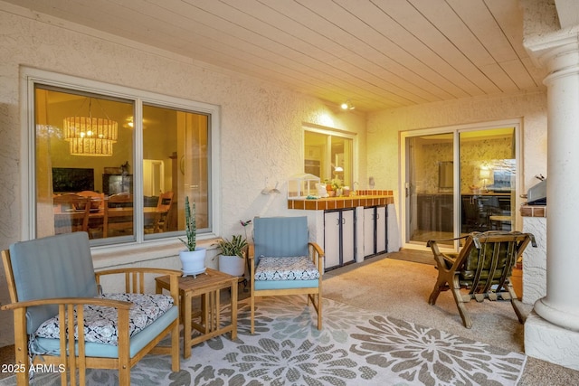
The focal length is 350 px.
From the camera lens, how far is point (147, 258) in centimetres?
323

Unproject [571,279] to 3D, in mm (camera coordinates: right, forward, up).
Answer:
(1855, 2285, -572)

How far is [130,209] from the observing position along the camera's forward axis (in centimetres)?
337

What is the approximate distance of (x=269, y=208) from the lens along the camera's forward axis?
4512mm

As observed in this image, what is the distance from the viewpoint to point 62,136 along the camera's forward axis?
296cm

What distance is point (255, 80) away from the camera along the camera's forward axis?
14.1ft

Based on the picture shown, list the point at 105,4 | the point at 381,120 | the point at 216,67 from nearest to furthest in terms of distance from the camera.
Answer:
the point at 105,4 → the point at 216,67 → the point at 381,120

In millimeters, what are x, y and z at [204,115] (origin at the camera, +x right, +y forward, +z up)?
(-975, 3959, 887)

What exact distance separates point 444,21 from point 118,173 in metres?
3.15

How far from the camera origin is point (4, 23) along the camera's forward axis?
2.53 m

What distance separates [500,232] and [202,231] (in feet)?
9.61

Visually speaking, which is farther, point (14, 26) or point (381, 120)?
point (381, 120)

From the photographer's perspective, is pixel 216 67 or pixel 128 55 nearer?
pixel 128 55

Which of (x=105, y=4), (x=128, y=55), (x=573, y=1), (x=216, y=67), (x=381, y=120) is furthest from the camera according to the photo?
(x=381, y=120)

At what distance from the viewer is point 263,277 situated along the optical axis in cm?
284

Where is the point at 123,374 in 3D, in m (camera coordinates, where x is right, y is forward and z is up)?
(-0.83, 1.73, -0.91)

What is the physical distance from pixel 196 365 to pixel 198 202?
198 cm

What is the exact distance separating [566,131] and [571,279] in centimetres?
97

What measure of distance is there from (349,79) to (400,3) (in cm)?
177

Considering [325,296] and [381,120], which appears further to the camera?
[381,120]

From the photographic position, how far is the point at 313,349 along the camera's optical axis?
2521 millimetres

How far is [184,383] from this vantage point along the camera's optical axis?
209 cm

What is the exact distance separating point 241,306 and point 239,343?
0.78 metres
